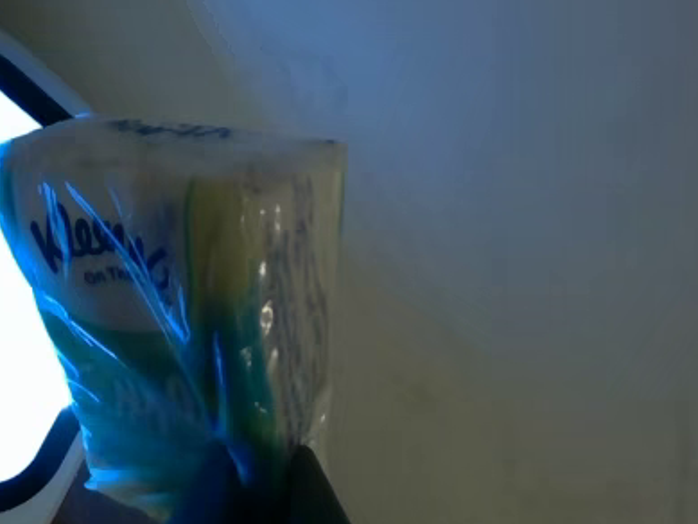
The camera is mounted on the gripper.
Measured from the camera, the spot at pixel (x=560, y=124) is 17.0 cm away.
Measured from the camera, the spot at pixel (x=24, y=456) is 11.9 cm away.
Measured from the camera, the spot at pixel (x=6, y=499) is 11.5 cm away.
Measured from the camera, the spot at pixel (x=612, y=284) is 20.5 cm away.
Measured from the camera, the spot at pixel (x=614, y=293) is 20.7 cm away.
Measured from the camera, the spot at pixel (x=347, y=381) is 25.9 cm away.
